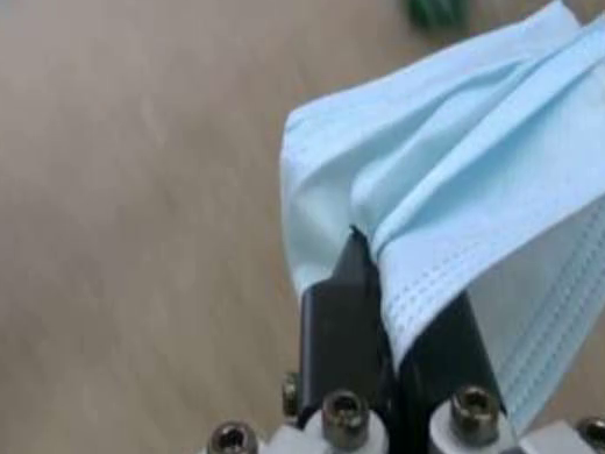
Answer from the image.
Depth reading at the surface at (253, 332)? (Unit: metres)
0.282 m
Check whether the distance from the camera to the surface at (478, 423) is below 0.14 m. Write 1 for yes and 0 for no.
1
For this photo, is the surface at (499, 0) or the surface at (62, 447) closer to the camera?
The surface at (62, 447)
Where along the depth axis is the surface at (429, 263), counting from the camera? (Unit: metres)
0.116 m
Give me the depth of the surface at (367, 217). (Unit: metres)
0.138 m
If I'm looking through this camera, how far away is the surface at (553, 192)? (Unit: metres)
0.121 m
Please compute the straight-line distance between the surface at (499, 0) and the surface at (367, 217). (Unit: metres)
0.368 m
